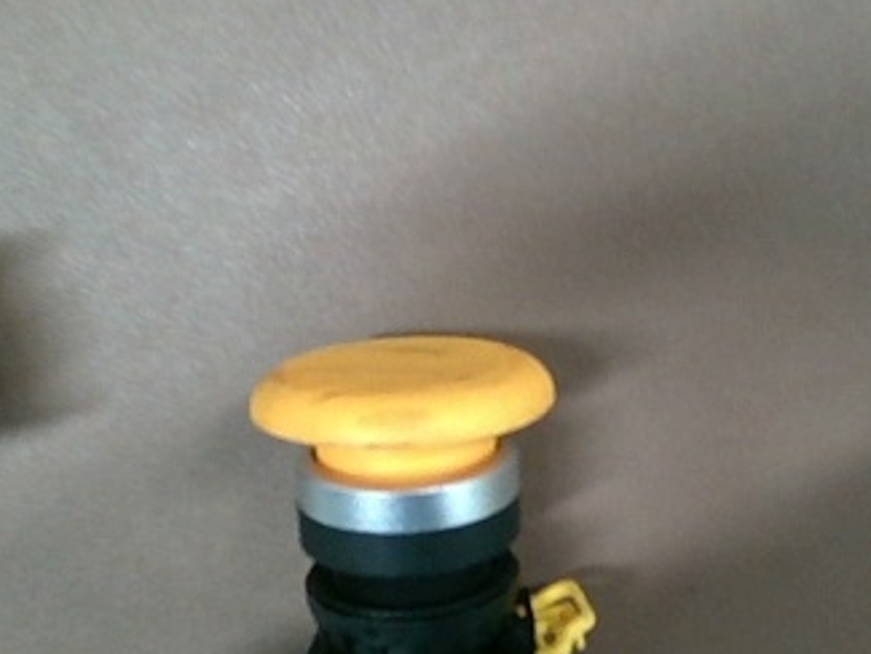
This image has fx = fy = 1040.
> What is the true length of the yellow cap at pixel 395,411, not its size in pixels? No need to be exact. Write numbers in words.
thirty-nine millimetres
